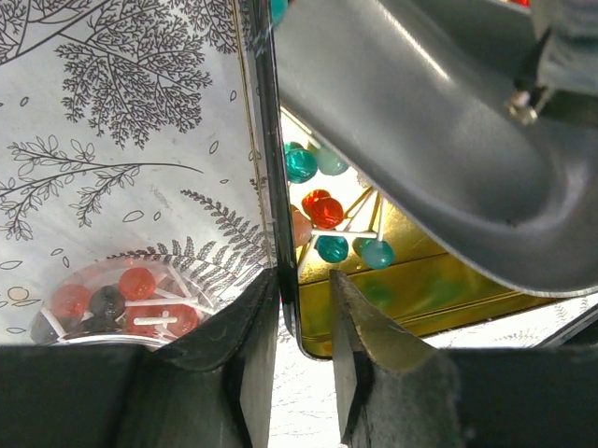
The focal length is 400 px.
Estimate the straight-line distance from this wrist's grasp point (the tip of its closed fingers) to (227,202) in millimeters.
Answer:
50

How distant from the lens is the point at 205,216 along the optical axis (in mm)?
173

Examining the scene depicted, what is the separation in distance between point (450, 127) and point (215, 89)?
9.5 centimetres

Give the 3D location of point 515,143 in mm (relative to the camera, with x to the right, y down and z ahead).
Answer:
(88, -33, 160)

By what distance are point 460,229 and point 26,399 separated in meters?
0.166

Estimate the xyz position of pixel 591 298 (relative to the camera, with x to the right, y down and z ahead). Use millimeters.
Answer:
(197, 50, 261)

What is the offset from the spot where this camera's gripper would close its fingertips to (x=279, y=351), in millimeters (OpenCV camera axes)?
(-13, 49, 68)

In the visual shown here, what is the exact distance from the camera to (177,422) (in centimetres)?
4.5

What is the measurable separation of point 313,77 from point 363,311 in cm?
9.4

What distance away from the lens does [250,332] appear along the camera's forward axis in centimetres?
8.7

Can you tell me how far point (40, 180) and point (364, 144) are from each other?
125 mm

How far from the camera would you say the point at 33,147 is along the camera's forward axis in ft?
0.479

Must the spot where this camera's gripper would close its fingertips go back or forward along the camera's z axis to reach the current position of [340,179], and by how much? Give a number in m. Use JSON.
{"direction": "forward", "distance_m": 0.026}

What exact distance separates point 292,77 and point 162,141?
0.055 metres

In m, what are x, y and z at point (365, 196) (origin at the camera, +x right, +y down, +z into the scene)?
(0.030, -0.012, 0.180)

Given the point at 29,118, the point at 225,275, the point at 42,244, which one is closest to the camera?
the point at 29,118

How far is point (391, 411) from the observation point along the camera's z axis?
49 mm

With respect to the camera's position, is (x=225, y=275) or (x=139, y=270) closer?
(x=139, y=270)

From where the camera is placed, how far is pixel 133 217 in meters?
0.166

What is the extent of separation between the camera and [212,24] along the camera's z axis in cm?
14.1

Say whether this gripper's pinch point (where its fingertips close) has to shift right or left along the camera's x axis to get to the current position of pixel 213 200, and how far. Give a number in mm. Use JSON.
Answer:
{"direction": "left", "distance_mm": 38}

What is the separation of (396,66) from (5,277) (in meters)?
0.178

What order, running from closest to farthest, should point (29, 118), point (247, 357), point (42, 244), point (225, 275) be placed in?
point (247, 357) < point (29, 118) < point (42, 244) < point (225, 275)

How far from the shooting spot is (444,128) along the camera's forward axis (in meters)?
0.164

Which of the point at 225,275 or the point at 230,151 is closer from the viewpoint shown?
the point at 230,151

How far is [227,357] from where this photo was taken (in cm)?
7.1

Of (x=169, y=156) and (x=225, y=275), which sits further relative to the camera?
(x=225, y=275)
